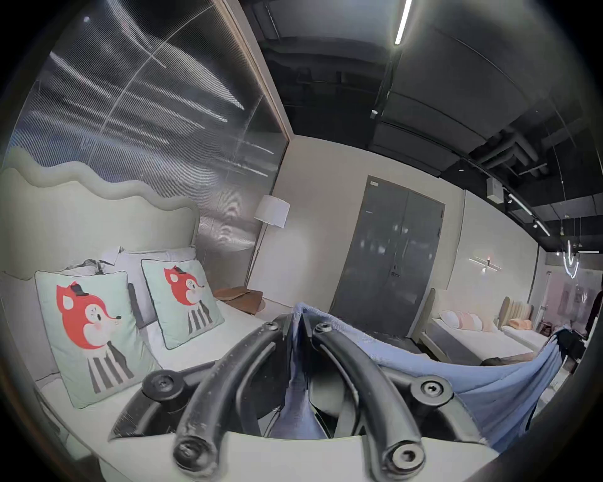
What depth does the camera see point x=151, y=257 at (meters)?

Roughly 0.69 metres.

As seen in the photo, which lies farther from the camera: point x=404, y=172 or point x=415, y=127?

Point x=404, y=172.

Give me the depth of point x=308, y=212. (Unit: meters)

Roughly 2.65 metres.

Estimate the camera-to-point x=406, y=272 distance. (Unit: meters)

Roughly 2.43 metres.

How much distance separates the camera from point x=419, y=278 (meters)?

Roughly 2.39 metres.

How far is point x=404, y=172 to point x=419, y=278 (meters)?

Roughly 1.72 metres.

